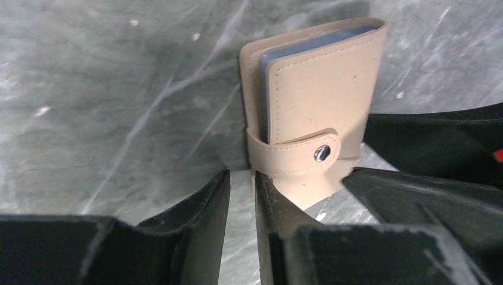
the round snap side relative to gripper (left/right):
right
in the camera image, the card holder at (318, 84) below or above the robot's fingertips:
above
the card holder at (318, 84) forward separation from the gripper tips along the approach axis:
10 mm
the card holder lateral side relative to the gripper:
right
